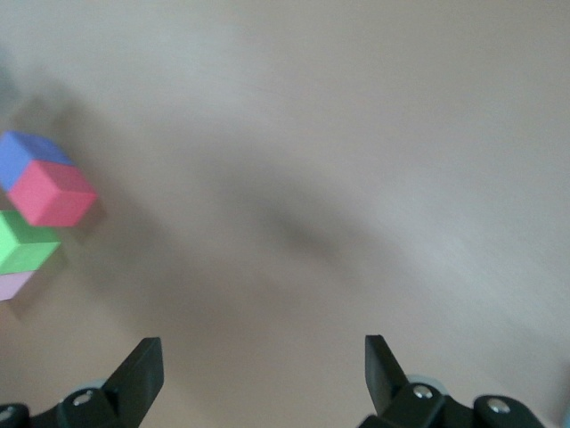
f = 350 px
Question: is the green block located at (27,245) more right than the gripper fingers
Options: Yes | No
Answer: No

Question: wrist view, how much up or down to line the jaws with the red block located at (52,195)?
Options: up by 5.4 cm | down by 5.4 cm
Answer: up by 5.4 cm

Question: Test item: indicate whether the red block located at (52,195) is located left or right of the gripper.
Options: right | left
Answer: left

Question: Is the gripper going to be short of the green block located at (27,245) even after moving 50 cm in the direction it points?
Options: Yes | No
Answer: No

